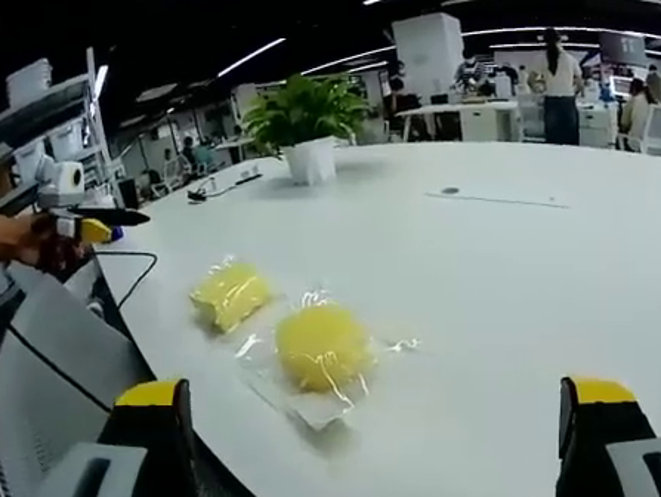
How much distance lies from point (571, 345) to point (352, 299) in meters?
0.24

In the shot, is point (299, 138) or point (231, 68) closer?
point (299, 138)

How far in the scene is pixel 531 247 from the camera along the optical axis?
347mm

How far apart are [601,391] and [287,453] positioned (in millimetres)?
208

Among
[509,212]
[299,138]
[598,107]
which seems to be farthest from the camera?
[598,107]

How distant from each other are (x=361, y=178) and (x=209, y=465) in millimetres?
773

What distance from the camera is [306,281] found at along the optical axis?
41.8 cm

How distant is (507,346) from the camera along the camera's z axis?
227mm

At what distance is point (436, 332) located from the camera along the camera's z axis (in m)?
0.27

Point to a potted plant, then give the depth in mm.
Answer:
(303,120), 811 mm

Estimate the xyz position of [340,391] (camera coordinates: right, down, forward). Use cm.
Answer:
(0.6, 11.8, 24.0)

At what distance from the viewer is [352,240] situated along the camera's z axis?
502mm

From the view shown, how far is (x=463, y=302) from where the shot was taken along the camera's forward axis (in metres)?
0.30

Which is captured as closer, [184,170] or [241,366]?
[241,366]

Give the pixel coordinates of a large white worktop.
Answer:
[539,281]

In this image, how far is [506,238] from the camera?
38.4cm

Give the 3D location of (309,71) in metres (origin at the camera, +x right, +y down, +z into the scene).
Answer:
(-0.514, -3.470, 5.465)

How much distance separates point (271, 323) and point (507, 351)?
0.833ft

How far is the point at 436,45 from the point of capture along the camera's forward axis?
4.23 metres
